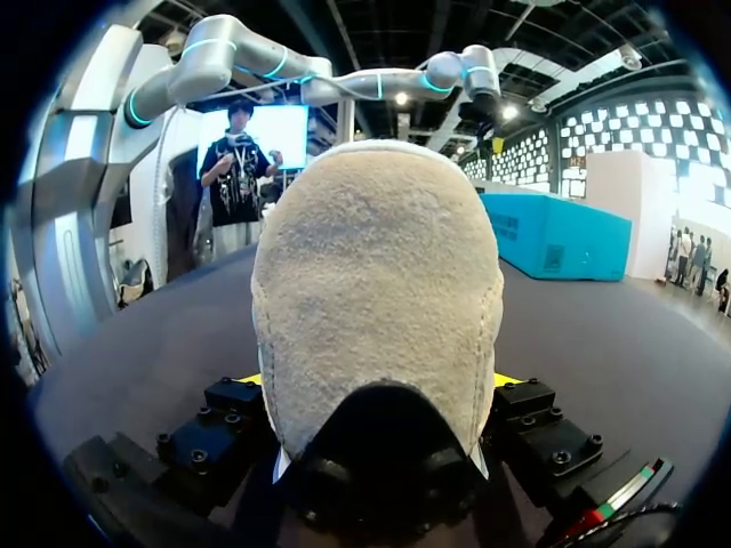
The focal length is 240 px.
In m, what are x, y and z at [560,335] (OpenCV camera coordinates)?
(0.176, 0.053, 0.184)

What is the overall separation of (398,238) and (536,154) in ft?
24.244

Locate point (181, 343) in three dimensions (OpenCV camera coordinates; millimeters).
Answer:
(-186, 58, 160)

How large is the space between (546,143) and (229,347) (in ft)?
24.031

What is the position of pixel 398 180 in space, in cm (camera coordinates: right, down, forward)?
(0.4, -2.5, 5.8)

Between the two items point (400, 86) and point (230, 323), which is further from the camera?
point (400, 86)

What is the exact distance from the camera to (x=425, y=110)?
5324 mm

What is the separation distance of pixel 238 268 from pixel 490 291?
1.435ft

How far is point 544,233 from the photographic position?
0.319m

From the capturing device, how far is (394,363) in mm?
53

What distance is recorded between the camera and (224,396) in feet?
0.214

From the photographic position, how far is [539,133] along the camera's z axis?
460.8 centimetres

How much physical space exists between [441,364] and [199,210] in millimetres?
2833

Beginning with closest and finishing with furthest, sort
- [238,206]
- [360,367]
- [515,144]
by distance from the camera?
[360,367] → [238,206] → [515,144]

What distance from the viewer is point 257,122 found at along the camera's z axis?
5.261 ft

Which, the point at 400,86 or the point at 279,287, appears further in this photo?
the point at 400,86

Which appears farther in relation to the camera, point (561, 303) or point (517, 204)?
point (517, 204)

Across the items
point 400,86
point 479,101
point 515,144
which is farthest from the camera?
point 515,144

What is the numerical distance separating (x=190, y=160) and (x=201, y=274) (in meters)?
2.443

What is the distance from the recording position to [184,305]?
9.15 inches

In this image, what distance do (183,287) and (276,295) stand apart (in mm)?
373

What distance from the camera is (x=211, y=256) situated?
2.058m

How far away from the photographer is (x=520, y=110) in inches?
165.04
